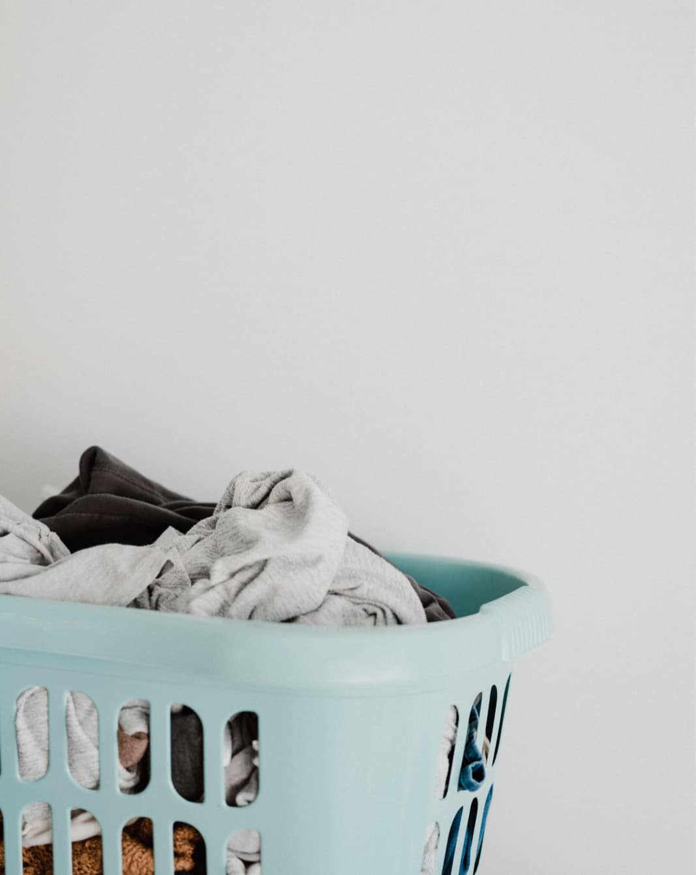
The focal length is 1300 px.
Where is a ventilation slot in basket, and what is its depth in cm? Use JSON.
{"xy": [82, 739], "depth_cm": 85.4}
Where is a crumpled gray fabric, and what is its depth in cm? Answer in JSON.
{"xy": [282, 562], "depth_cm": 85.6}
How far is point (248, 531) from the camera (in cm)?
89.6
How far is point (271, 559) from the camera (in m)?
0.858
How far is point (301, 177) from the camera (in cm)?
126.4
